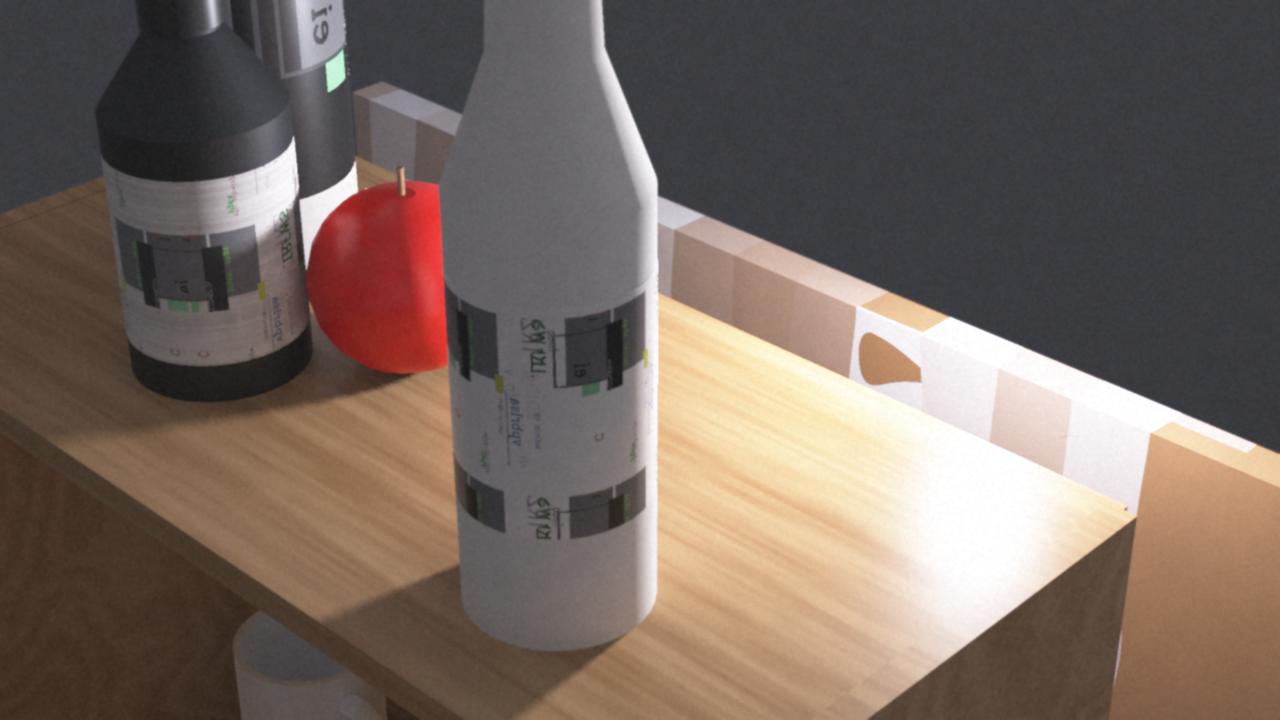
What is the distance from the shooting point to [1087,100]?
12.786 feet

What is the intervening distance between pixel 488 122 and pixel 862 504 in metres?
0.21

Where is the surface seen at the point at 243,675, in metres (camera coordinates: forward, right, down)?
(0.971, -0.182, 0.145)

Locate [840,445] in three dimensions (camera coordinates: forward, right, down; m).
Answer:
(0.721, 0.068, 0.029)

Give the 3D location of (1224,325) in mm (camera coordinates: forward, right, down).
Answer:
(3168, 875, -52)

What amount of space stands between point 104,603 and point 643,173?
0.50 metres

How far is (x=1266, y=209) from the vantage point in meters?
3.50

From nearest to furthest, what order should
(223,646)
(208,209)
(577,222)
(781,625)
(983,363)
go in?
(577,222) < (781,625) < (208,209) < (983,363) < (223,646)

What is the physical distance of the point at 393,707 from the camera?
1076mm

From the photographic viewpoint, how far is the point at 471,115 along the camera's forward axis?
0.56 m

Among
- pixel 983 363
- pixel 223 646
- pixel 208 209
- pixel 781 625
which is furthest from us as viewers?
pixel 223 646

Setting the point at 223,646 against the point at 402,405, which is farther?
the point at 223,646

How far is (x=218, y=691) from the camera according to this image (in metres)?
1.05

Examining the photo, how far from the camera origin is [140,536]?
3.212 ft

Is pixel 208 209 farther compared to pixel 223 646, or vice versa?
pixel 223 646

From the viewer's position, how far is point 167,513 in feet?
2.25

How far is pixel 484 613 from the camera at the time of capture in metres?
0.63

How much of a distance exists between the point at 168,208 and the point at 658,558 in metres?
0.20

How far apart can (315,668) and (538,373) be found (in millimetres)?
499

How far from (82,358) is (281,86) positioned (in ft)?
0.43

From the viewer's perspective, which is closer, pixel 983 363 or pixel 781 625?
pixel 781 625

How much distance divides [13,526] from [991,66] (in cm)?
331.7

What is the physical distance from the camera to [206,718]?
41.48 inches
